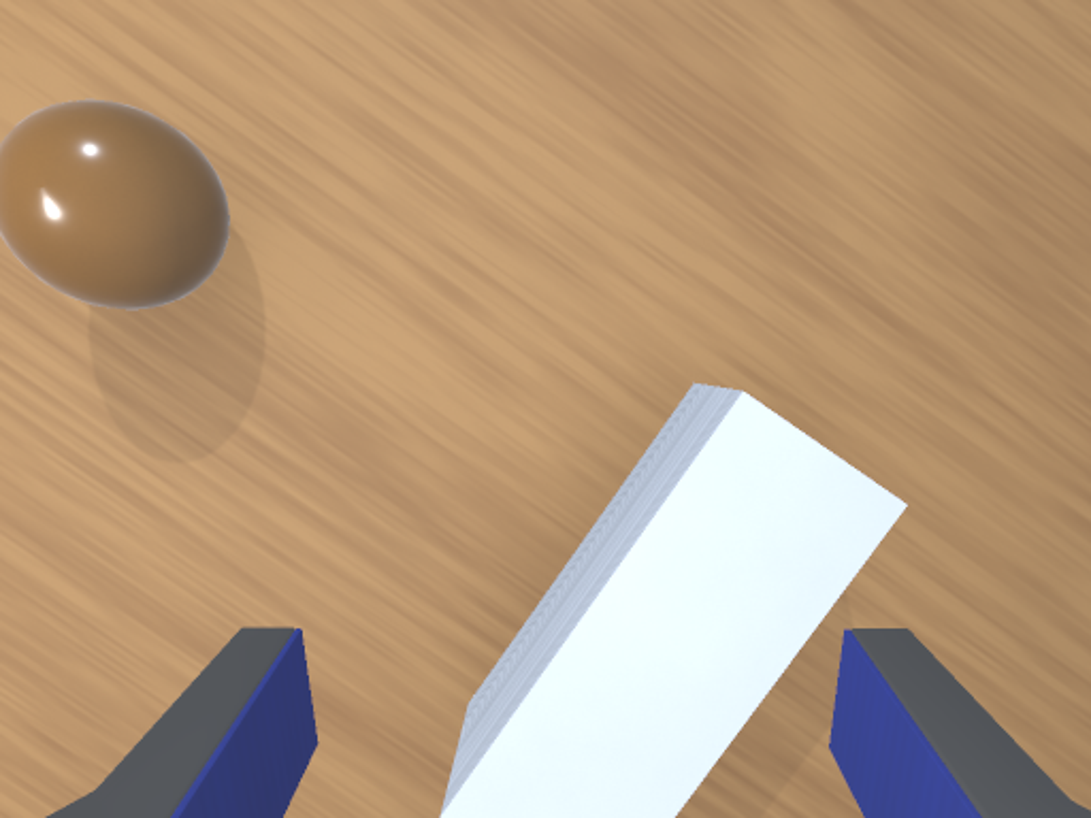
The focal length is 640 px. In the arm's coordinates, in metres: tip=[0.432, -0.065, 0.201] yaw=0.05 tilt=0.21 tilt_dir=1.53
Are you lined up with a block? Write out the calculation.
Block: pixel (670, 618)
Where the gripper would land: (561, 520)
Offset right in the image ~ 0.026 m
Offset up in the image ~ -0.011 m
Image right, in the arm's axes = (cos(yaw), sin(yaw)) = (cos(0.05), sin(0.05)) = (0.999, 0.050)
Image up, in the arm's axes = (-sin(yaw), cos(yaw)) = (-0.050, 0.999)
Move = offset right * image right + offset up * image up = 0.026 * (0.999, 0.050) + (-0.011) * (-0.050, 0.999) = (0.027, -0.010) m
Target = tip + move = (0.432, -0.065) + (0.027, -0.010) = (0.459, -0.075) m
Distance to move = sqrt(0.027**2 + (-0.010)**2) = 0.029 m
Lined up (within 0.02 m)? 0.029 >= 0.02, so no
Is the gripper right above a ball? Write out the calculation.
Ball: pixel (111, 205)
Where the gripper would land: (561, 520)
Offset right in the image ~ -0.111 m
Offset up in the image ~ 0.095 m
Image right, in the arm's axes = (cos(yaw), sin(yaw)) = (cos(0.05), sin(0.05)) = (0.999, 0.050)
Image up, in the arm's axes = (-sin(yaw), cos(yaw)) = (-0.050, 0.999)
Move = offset right * image right + offset up * image up = -0.111 * (0.999, 0.050) + 0.095 * (-0.050, 0.999) = (-0.116, 0.089) m
Target = tip + move = (0.432, -0.065) + (-0.116, 0.089) = (0.316, 0.024) m
Distance to move = sqrt((-0.116)**2 + 0.089**2) = 0.146 m
Lined up (within 0.02 m)? 0.146 >= 0.02, so no
